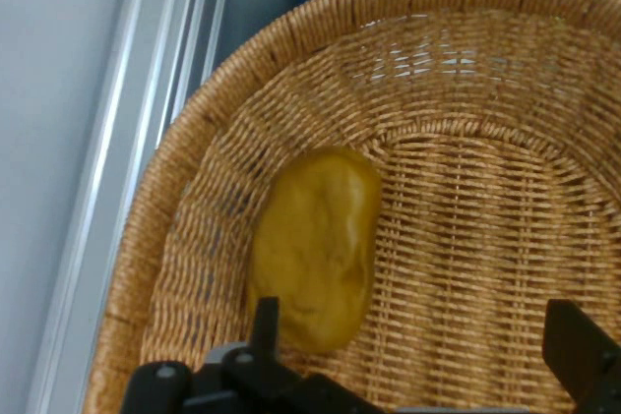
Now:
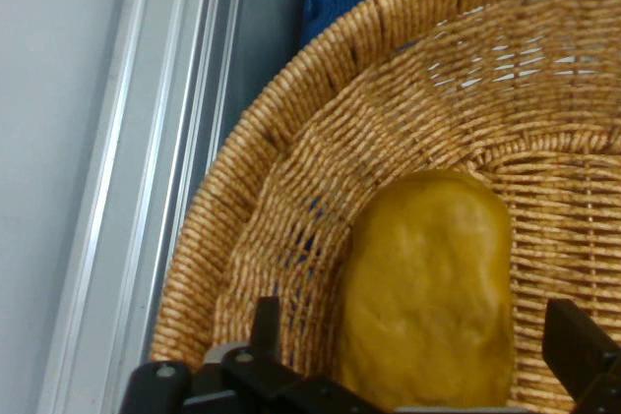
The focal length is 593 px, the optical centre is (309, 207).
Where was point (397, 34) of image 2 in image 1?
[306, 43]
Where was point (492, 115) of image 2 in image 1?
[394, 103]
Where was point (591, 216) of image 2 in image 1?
[458, 185]
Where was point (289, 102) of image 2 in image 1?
[222, 92]
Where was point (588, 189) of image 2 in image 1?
[458, 164]
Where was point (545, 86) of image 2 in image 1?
[434, 81]
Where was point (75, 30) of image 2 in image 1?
[86, 12]
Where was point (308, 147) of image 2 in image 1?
[242, 124]
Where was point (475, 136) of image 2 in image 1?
[380, 119]
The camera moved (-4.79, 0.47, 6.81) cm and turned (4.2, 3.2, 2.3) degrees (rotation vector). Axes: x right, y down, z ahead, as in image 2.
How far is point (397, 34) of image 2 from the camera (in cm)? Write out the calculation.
In image 1: (306, 43)
Lens distortion: small
Corrected for the turn = (306, 43) rotated by (-4.2, -3.2, -2.3) degrees = (268, 90)
Parallax in x = 268 − 397 = -129 px
Pixels from centre = 268 − 309 = -41 px
Depth = (focal length × move right − pixels from centre × move ahead) ÷ parallax = (593 × (-4.79) − (-41) × 6.81) ÷ (-129) = (-2840.47 − (-279.21)) ÷ (-129) = -2561.26 ÷ (-129) = 19.9 cm
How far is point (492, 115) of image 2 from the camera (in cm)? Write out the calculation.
In image 1: (394, 103)
Lens distortion: small
Corrected for the turn = (394, 103) rotated by (-4.2, -3.2, -2.3) degrees = (356, 145)
Parallax in x = 356 − 492 = -136 px
Pixels from centre = 356 − 309 = 47 px
Depth = (focal length × move right − pixels from centre × move ahead) ÷ parallax = (593 × (-4.79) − 47 × 6.81) ÷ (-136) = (-2840.47 − 320.07) ÷ (-136) = -3160.54 ÷ (-136) = 23.2 cm
